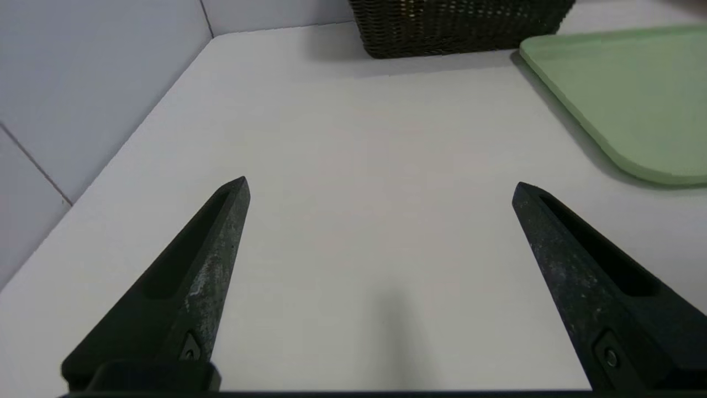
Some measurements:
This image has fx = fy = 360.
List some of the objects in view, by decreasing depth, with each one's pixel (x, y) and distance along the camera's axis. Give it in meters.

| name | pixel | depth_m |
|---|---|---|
| dark brown wicker basket | [388, 29] | 0.414 |
| green cutting board | [641, 95] | 0.333 |

